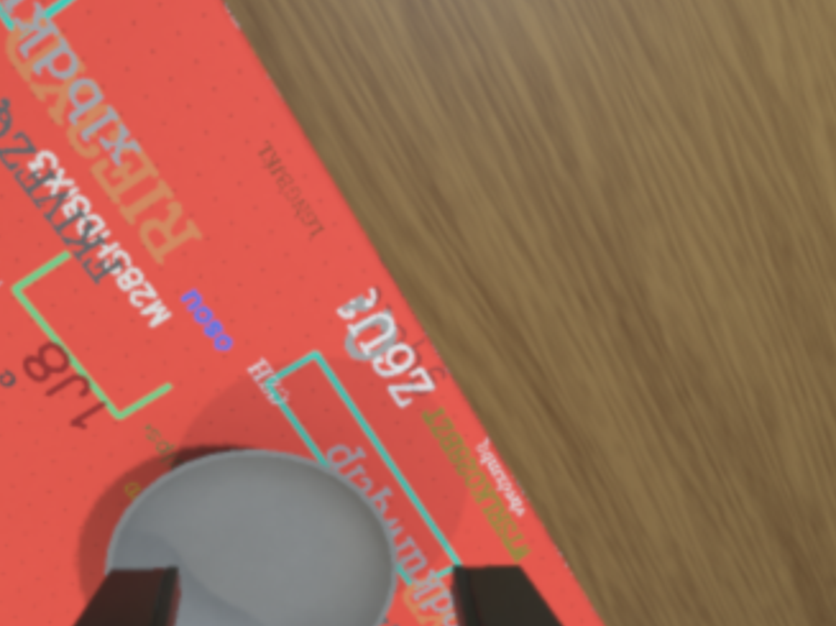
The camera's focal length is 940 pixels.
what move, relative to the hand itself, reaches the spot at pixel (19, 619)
left: 0.150 m, down: 0.253 m and forward: 0.291 m
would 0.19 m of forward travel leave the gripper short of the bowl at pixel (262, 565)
yes
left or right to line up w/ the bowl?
left
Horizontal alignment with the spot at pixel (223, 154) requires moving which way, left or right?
left
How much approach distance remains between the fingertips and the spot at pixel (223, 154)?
about 0.305 m
